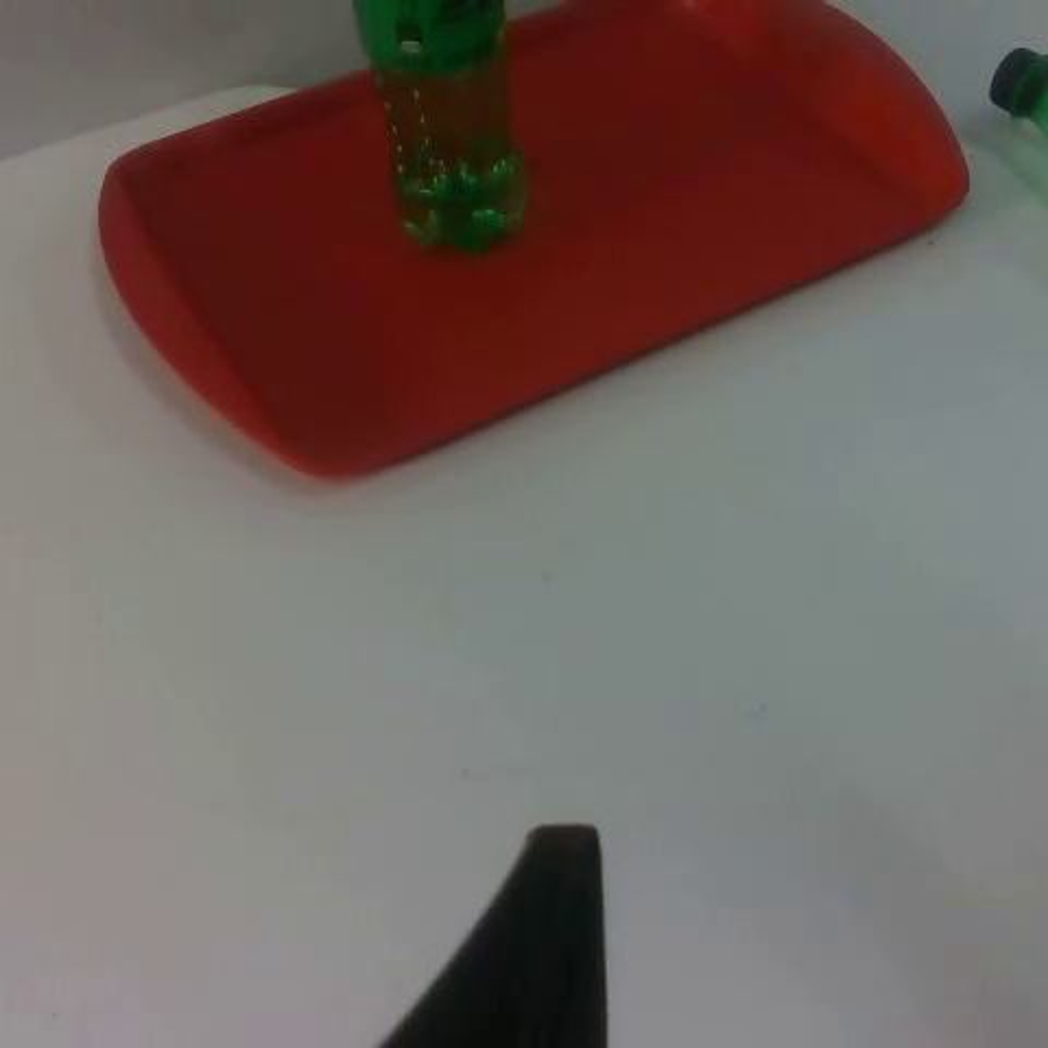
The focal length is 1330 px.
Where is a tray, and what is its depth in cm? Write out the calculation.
Location: (653, 241)
Endpoints: (157, 348), (900, 60)
Size in the image = √((900 − 157)² + (348 − 60)²) = 797 px
True size ≈ 37.8 cm
Distance from the camera = focal length × true size / size in the image = 1330 × 37.8 / 797 = 63.1 cm
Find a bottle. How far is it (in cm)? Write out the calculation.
Location: (439, 129)
Endpoints: (388, 130), (509, 115)
Size in the image = √((509 − 388)² + (130 − 115)²) = 122 px
True size ≈ 5.2 cm
Distance from the camera = focal length × true size / size in the image = 1330 × 5.2 / 122 = 56.7 cm
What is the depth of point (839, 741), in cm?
44.9
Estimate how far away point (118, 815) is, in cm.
43.5
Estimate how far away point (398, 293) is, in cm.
59.6
